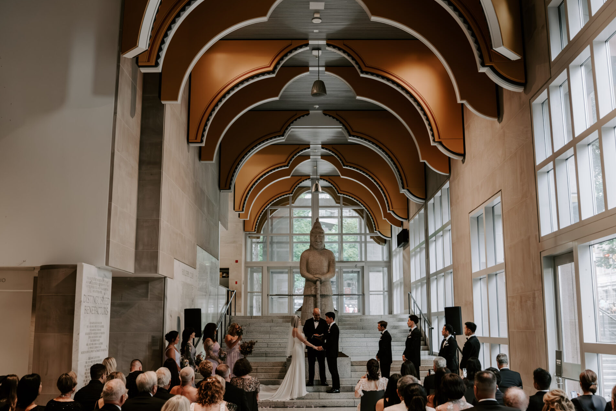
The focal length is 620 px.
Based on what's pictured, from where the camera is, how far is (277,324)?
17.1 meters

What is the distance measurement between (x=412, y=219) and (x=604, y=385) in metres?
13.7

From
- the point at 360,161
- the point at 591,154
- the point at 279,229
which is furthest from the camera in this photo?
the point at 279,229

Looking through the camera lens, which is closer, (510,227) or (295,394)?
(510,227)

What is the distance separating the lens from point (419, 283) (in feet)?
63.2

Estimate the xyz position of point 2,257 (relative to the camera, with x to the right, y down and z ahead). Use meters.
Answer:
(-3.85, 0.66, 7.88)

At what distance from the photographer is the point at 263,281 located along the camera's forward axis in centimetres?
2604

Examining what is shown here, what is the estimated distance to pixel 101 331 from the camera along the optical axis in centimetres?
837

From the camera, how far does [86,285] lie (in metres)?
7.78

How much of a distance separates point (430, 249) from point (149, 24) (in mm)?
11171

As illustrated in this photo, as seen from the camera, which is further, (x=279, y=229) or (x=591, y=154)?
(x=279, y=229)

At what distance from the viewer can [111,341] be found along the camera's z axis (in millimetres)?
10368

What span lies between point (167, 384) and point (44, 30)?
559cm

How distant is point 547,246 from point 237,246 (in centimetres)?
1850

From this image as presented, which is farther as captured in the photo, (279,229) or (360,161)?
(279,229)

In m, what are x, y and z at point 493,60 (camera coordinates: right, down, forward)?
(2.52, -1.98, 8.30)

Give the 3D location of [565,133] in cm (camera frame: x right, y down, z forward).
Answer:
(311, -87, 738)

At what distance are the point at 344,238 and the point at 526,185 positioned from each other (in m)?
18.6

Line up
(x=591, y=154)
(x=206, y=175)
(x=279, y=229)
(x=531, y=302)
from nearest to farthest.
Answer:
1. (x=591, y=154)
2. (x=531, y=302)
3. (x=206, y=175)
4. (x=279, y=229)

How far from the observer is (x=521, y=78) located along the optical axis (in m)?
8.22

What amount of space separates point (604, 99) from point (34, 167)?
22.4ft

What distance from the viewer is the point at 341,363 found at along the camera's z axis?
12.1 meters

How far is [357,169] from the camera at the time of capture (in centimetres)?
1900
